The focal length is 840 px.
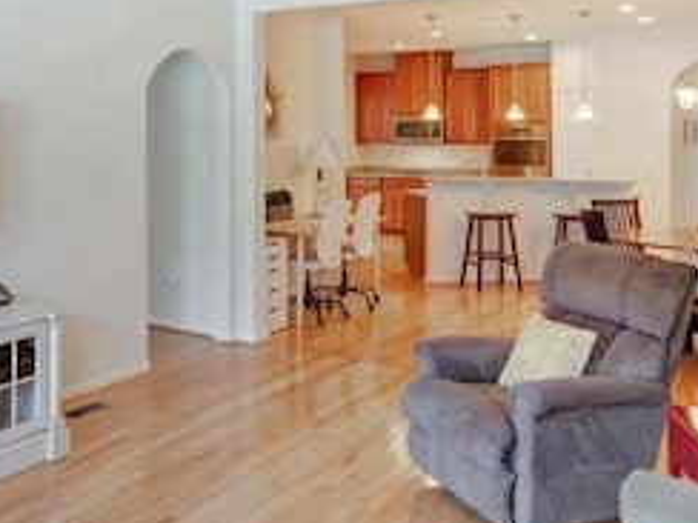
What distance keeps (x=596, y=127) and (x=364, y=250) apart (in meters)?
3.77

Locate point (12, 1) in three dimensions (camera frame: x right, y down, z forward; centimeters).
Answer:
(-172, -132, 395)

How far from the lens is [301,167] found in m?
7.73

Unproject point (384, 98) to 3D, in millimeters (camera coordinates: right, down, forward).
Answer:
(462, -2269, 11440)

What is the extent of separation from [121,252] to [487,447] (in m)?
2.55

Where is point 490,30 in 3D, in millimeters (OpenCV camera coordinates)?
(1466, -2459, 8762)

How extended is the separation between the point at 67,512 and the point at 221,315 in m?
2.56

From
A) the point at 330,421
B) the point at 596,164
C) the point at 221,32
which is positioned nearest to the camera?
the point at 330,421

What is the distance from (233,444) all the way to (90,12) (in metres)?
2.41

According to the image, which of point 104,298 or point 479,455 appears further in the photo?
point 104,298

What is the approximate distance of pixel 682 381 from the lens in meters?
5.56

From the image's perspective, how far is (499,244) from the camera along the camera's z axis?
26.8 ft

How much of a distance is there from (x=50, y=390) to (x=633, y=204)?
5344 millimetres

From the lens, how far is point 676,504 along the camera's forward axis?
224 centimetres

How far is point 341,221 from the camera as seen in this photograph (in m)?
6.47

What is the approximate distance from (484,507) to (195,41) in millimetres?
3253

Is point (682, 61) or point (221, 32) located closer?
point (221, 32)

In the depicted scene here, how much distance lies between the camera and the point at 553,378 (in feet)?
11.5

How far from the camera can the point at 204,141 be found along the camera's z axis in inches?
225

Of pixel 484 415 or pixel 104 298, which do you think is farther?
pixel 104 298

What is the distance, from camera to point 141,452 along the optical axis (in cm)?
402

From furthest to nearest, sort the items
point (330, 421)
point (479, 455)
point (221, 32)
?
point (221, 32) > point (330, 421) > point (479, 455)

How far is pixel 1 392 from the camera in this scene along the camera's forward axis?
3.68m
